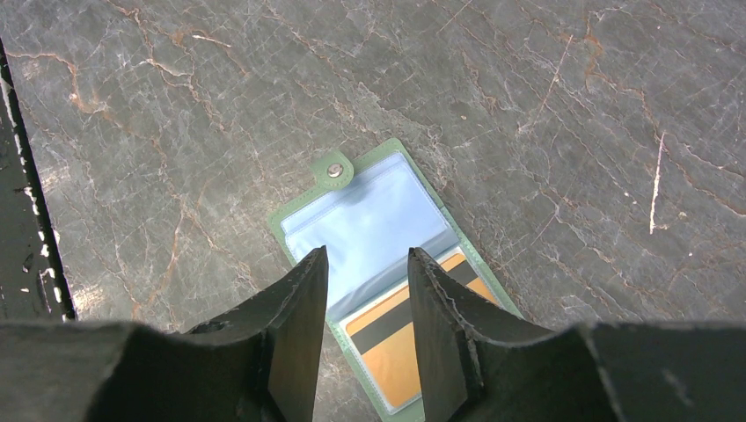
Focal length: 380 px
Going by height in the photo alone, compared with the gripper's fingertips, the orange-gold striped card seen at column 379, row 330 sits lower.
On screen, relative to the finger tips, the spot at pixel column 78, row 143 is higher.
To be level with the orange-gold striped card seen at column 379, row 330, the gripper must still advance 0.9 cm.
